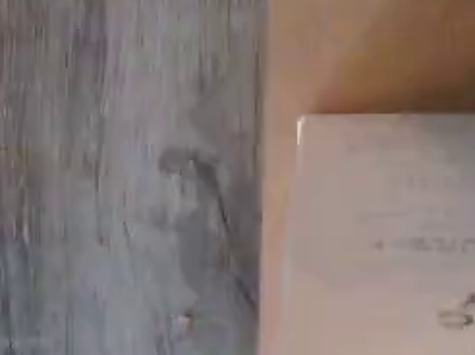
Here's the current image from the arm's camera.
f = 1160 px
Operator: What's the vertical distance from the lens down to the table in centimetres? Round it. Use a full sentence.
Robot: The camera is 28 cm above the table.
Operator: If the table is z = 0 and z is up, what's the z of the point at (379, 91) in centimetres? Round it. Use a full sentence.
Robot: Measured up from the table, the point at (379, 91) is at 0 cm.
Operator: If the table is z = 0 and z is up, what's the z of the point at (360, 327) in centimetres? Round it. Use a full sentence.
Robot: The point at (360, 327) is 17 cm above the table.
